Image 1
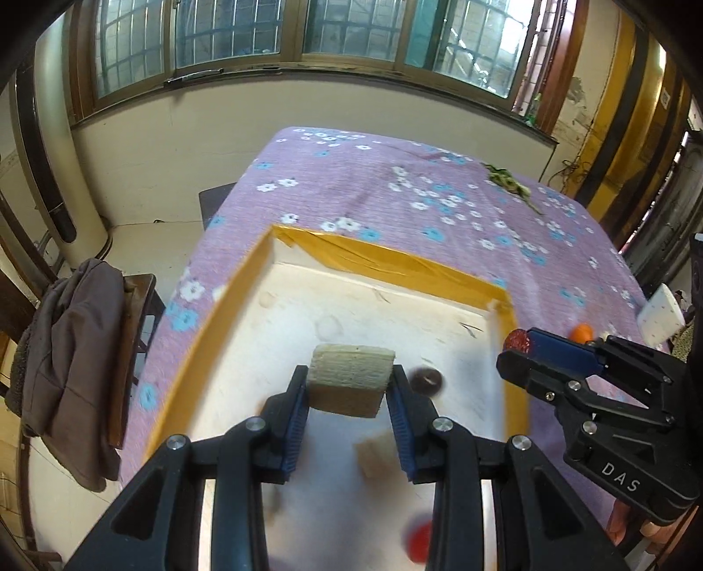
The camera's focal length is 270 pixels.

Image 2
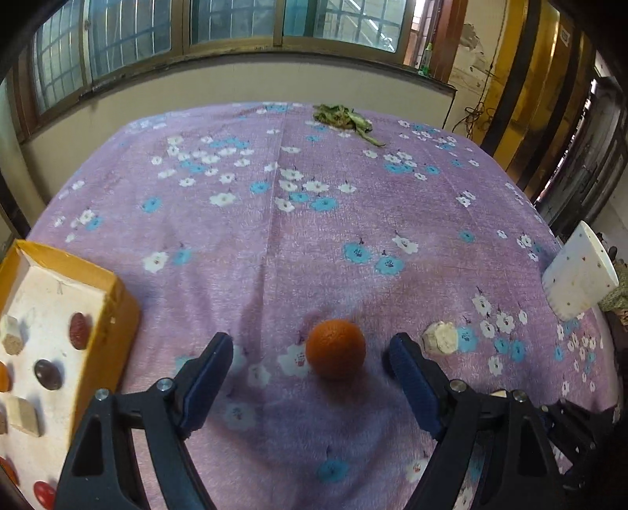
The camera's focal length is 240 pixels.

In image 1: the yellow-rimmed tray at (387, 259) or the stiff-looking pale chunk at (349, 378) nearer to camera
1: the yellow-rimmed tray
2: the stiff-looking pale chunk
2: the stiff-looking pale chunk
